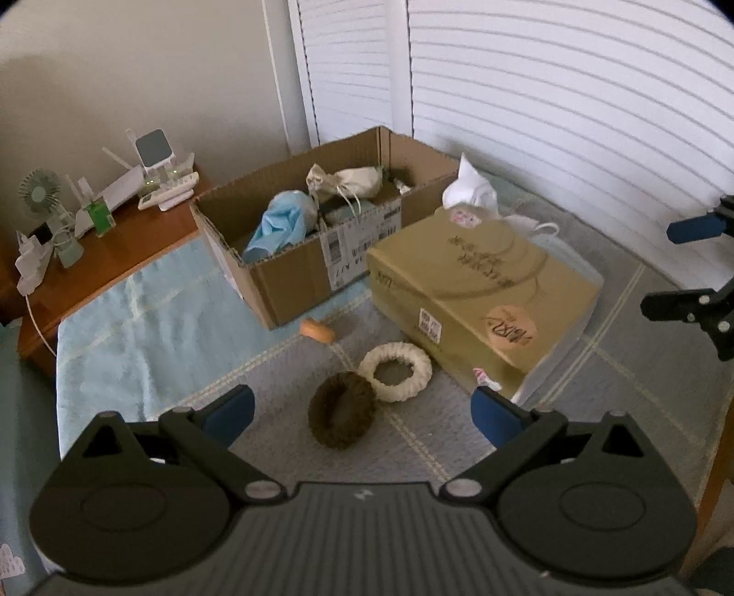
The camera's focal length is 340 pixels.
[INFO] relative depth the box located at 294,280 wrt the point at 363,435: 0.051 metres.
[INFO] measured distance the point at 176,345 to the box located at 294,280: 0.124 metres.
[INFO] viewer distance to the point at 197,93: 0.656 metres.
[INFO] depth offset the point at 109,234 relative to the point at 176,345: 0.272 metres.
[INFO] the point at 644,310 depth estimate: 0.159 metres.
[INFO] farthest of the point at 488,369 and the point at 406,98: The point at 406,98.
[INFO] Distance (the point at 109,234, the point at 197,93): 0.417 metres.
